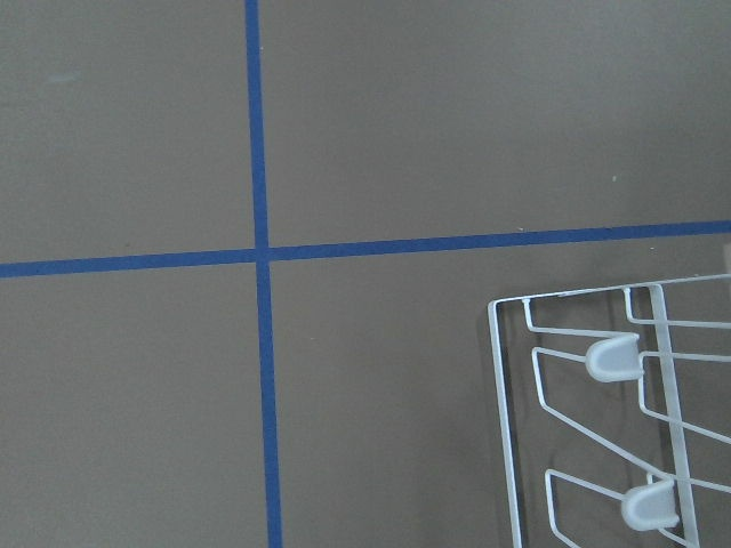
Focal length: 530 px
Input: What's the depth of the surface at (126, 242) in this frame? Roughly is fine. Use a full sentence.
Output: The surface at (126, 242) appears at a camera distance of 15 inches.
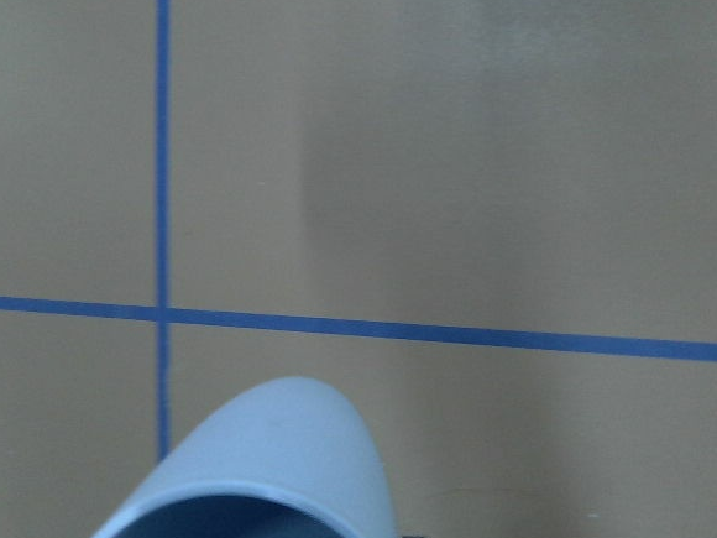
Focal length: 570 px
Input: What's the depth of the surface at (461, 454) in this frame? Roughly is fine. Use a full sentence.
Output: The surface at (461, 454) appears at a camera distance of 14 inches.
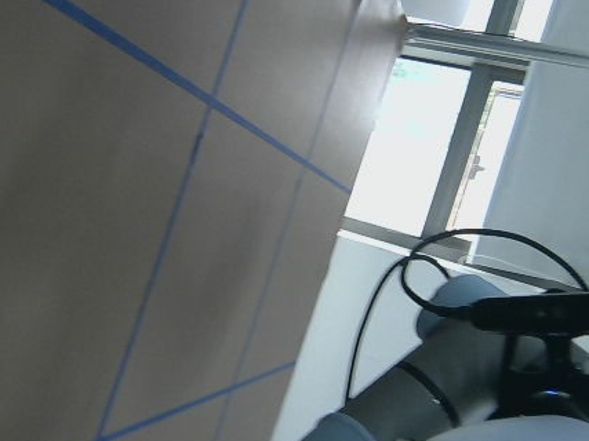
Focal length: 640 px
Input: What's the depth of the surface at (57, 26) in this frame? Roughly is fine. Use a full sentence.
Output: The surface at (57, 26) appears at a camera distance of 19 inches.
